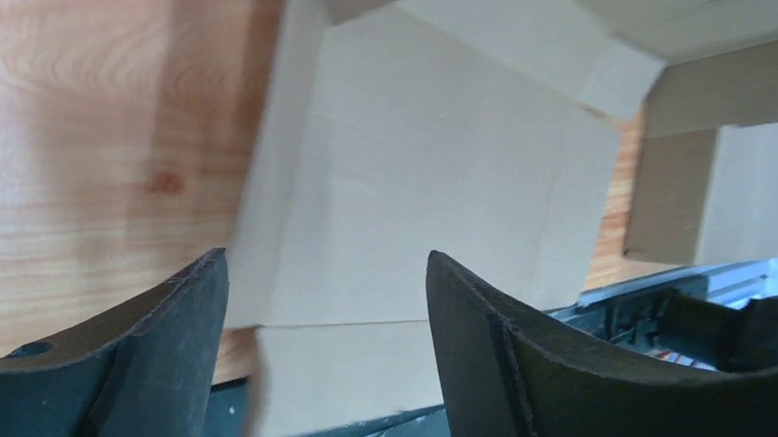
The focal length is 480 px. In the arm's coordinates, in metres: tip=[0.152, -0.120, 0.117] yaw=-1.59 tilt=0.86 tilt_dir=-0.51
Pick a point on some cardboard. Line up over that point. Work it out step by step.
Cardboard: pixel (707, 219)
Spot straight below the gripper: (219, 202)
Error right in the image ~ 0.413 m
Error up in the image ~ -0.034 m
Image right, in the arm's axes = (cos(yaw), sin(yaw)) = (cos(-1.59), sin(-1.59)) = (-0.019, -1.000)
Image up, in the arm's axes = (-sin(yaw), cos(yaw)) = (1.000, -0.019)
Move = error right * image right + error up * image up = 0.413 * (-0.019, -1.000) + (-0.034) * (1.000, -0.019) = (-0.042, -0.412) m
Target = tip + move = (0.152, -0.120) + (-0.042, -0.412) = (0.110, -0.532) m
Distance to move = sqrt((-0.042)**2 + (-0.412)**2) = 0.414 m
Lined up to begin with (within 0.02 m)? 0.414 >= 0.02, so no
